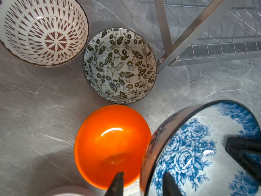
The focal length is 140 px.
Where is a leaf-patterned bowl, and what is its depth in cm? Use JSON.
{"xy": [119, 66], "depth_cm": 26.6}
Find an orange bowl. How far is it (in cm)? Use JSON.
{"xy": [110, 144], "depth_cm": 23.8}
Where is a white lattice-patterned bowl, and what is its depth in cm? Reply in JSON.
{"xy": [41, 25], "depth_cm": 22.8}
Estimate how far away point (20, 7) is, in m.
0.201
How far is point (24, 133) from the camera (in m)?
0.218
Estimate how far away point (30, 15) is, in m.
0.216
